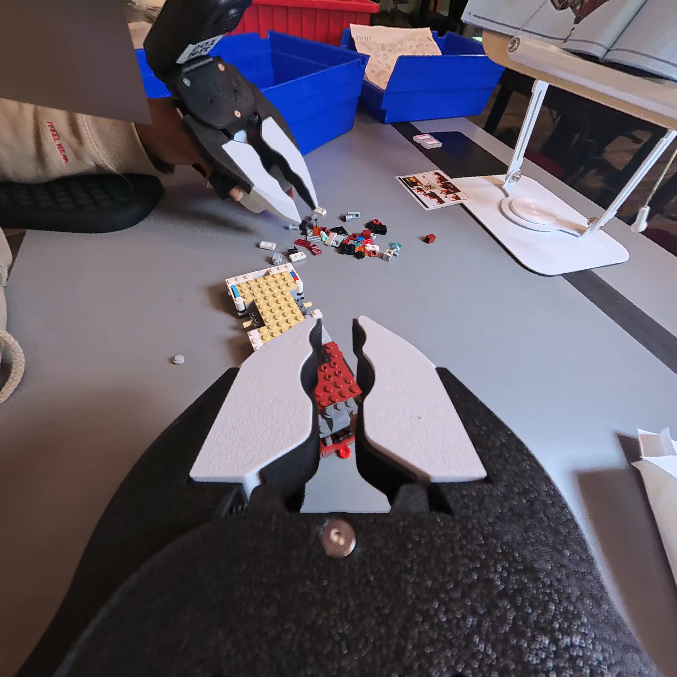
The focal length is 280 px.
What is the depth value of the spot at x=220, y=279?
Answer: ~0.289 m.
Is the spot at x=100, y=349 more distant from the camera than 0.41 m? Write 1 for yes and 0 for no.
Answer: 0
What's the distance to the spot at x=421, y=183 from the camera position?
Answer: ~0.441 m.
Range to the spot at x=618, y=25?
Answer: ~0.243 m.
Depth reading at the spot at x=521, y=114?
Answer: ~2.716 m.
How far off is the spot at x=220, y=279 from the spot at x=224, y=487?
Answer: ~0.263 m.
Say which is nearer to the lens: the spot at x=224, y=487 or the spot at x=390, y=5.
Answer: The spot at x=224, y=487.
